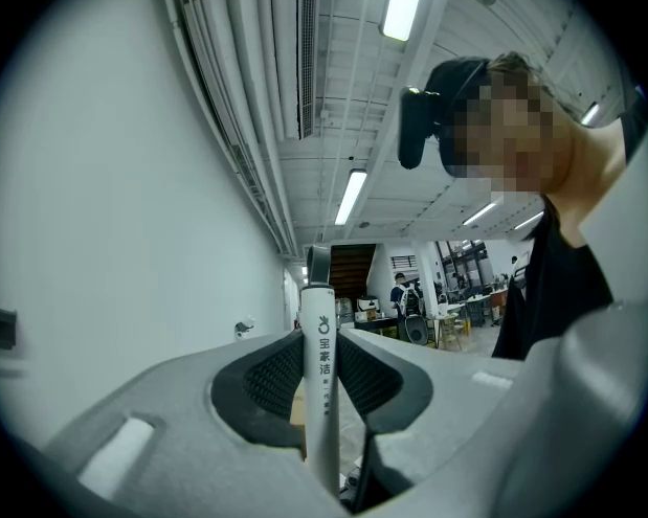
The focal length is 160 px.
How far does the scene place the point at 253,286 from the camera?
7.012ft

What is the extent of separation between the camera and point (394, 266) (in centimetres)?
395.9

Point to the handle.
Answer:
[324, 375]

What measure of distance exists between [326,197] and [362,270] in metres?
2.590

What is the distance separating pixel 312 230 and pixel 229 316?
8.723 ft

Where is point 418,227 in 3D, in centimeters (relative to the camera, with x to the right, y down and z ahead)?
(246.8, -80.6, 375.1)

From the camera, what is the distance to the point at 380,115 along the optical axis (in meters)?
1.245

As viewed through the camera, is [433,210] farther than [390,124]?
Yes

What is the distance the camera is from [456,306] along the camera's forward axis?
320.5 cm

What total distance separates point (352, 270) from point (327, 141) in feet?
11.171

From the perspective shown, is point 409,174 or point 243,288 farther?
point 409,174

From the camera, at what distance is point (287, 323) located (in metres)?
4.396

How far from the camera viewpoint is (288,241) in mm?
3248

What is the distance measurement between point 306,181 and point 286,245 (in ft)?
5.163

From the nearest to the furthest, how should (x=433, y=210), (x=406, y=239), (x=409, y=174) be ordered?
(x=409, y=174), (x=433, y=210), (x=406, y=239)

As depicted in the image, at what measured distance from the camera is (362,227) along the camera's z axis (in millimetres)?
2893

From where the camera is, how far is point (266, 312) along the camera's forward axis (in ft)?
8.584

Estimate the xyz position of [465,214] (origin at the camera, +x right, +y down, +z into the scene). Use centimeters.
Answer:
(364.4, -112.3, 320.3)
